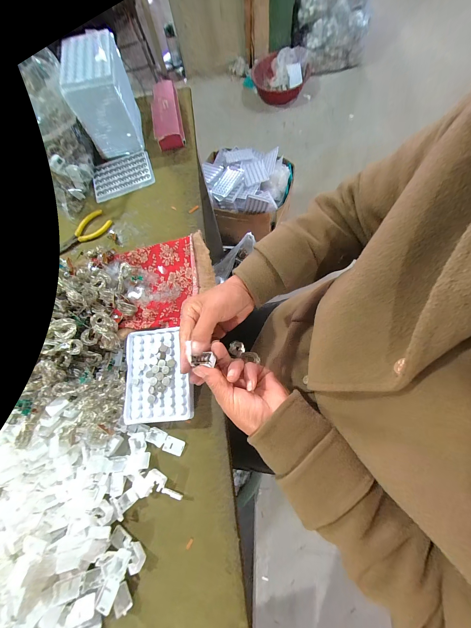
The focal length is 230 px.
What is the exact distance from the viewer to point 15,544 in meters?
0.261

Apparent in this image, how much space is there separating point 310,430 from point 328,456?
1.04 inches

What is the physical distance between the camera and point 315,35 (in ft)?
3.926

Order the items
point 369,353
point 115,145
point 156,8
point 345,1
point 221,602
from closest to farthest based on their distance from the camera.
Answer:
point 369,353, point 221,602, point 115,145, point 345,1, point 156,8

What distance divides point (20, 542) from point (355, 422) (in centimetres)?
40.5

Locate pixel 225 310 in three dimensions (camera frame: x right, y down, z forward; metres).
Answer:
(-0.012, -0.005, 0.272)

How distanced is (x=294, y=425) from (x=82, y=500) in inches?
11.49

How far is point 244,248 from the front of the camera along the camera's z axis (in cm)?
106.0

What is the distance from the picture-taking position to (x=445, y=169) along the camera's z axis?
14.7cm

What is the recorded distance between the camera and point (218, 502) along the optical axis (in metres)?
0.301

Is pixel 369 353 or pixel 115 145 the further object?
pixel 115 145

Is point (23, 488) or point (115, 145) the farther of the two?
point (115, 145)

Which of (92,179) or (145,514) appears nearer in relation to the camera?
(145,514)

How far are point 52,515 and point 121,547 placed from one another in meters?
0.096

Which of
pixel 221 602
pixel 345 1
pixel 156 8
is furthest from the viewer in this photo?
pixel 156 8

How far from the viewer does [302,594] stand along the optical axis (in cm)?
80.8

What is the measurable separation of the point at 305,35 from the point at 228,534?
1.995 m

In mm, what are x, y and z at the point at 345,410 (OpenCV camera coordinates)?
(116, 102, 240)

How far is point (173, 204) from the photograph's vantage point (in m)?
0.440

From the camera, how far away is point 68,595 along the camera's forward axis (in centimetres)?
26.3

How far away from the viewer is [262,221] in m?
0.917

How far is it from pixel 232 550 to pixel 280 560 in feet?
2.793

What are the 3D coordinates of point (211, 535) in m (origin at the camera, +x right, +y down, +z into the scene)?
(-0.031, 0.285, 0.291)
